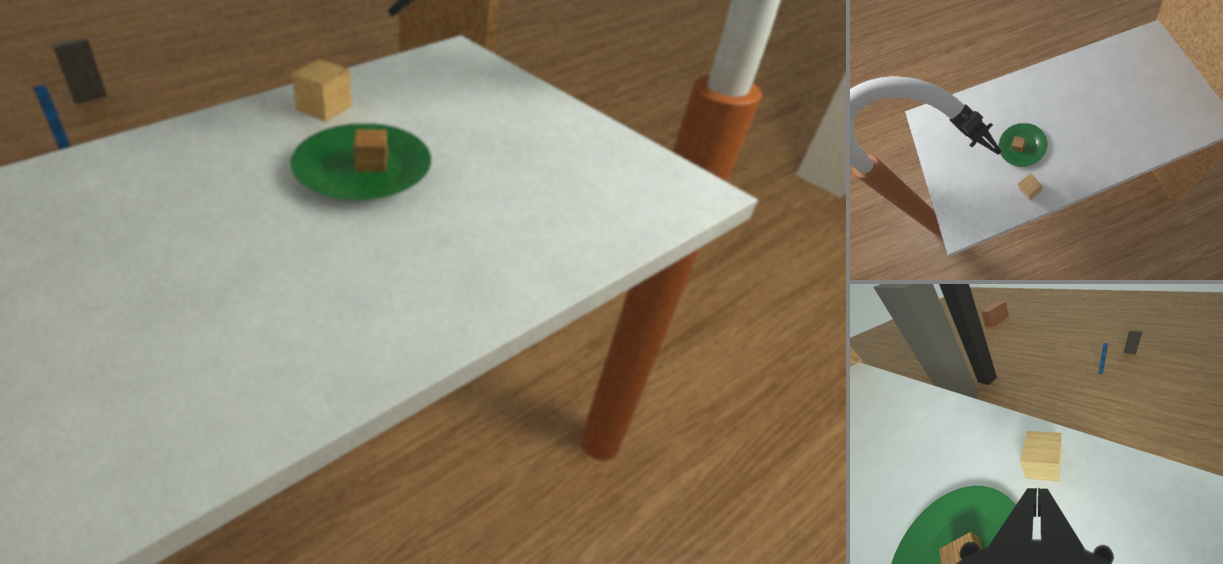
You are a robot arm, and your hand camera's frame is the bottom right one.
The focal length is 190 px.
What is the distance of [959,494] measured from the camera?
278 mm

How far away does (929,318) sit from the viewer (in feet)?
4.178

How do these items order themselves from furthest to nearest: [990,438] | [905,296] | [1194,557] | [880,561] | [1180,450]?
[1180,450], [905,296], [990,438], [880,561], [1194,557]

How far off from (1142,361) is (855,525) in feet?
7.625

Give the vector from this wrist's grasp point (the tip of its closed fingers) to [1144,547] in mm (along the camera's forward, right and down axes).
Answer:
(92, 127, 98)

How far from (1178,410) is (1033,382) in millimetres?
1262

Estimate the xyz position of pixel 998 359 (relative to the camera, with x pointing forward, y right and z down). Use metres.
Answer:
(2.311, -0.457, -0.783)

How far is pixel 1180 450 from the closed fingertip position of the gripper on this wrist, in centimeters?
148.0

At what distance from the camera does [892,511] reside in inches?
11.25

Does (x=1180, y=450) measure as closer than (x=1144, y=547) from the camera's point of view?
No

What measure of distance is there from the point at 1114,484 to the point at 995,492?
17.3 centimetres

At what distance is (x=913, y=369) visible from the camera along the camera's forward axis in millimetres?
2373

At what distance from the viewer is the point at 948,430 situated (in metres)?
0.386

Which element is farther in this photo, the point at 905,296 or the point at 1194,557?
the point at 905,296

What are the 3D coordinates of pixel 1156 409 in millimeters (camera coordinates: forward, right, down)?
(1516, 956, -114)

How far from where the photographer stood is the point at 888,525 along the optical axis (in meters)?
0.273

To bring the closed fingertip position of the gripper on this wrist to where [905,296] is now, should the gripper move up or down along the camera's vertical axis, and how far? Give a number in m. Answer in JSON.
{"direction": "up", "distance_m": 0.802}

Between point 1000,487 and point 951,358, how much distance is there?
1495 mm

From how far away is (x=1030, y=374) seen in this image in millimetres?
2025

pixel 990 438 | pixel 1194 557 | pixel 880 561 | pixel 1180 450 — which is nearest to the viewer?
pixel 1194 557

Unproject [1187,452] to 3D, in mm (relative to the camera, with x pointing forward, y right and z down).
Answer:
(1244, 986, 185)

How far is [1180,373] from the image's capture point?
70.26 inches

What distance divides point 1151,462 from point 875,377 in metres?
0.735

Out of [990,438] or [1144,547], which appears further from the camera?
[990,438]

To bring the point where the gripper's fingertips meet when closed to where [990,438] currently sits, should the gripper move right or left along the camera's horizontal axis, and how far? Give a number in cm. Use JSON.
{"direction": "left", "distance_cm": 8.8}

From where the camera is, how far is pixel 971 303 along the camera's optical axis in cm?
150.2

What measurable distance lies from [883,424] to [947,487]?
0.816 feet
